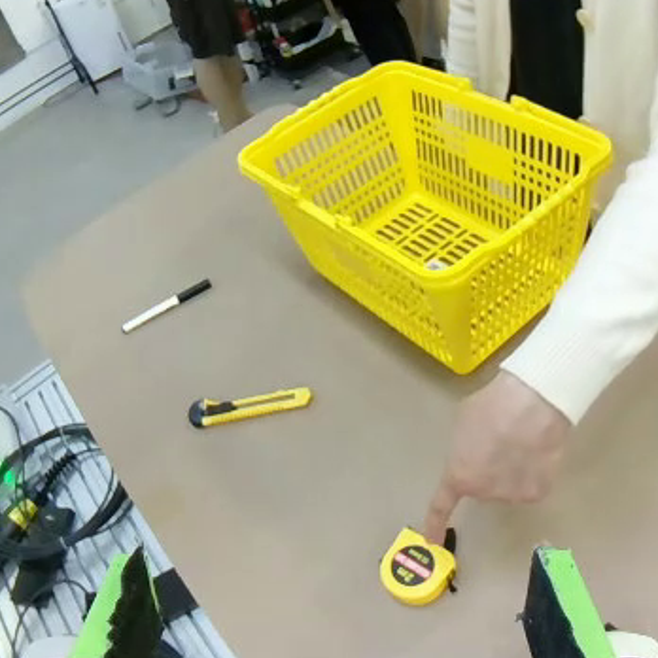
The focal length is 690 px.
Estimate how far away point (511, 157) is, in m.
0.739
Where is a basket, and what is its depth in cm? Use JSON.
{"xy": [435, 197], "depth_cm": 89.9}
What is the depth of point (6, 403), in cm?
109.4
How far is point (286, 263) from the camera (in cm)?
91.3
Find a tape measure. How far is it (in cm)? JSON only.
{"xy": [418, 566], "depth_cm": 57.4}
